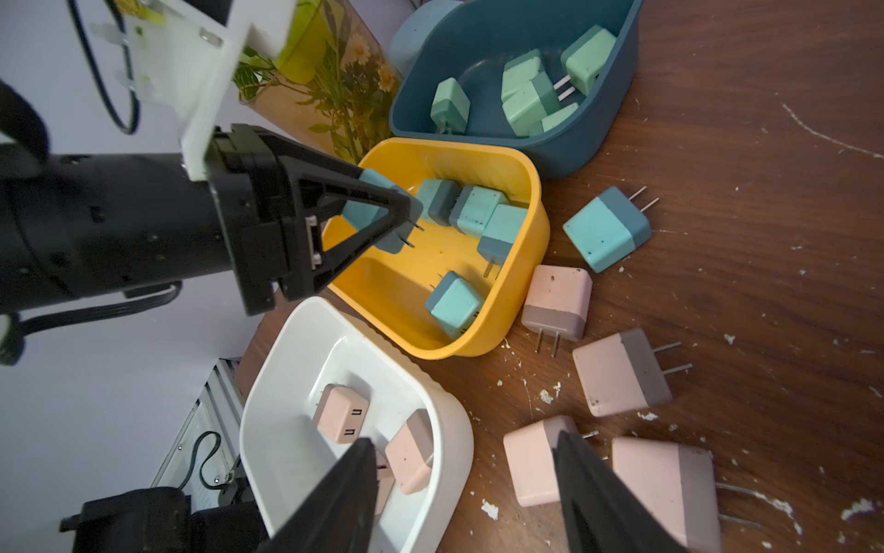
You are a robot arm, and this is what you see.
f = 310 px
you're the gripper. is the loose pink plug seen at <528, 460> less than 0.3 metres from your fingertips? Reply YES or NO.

YES

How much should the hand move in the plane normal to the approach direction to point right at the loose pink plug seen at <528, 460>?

right: 0.046 metres, then down: 0.100 metres

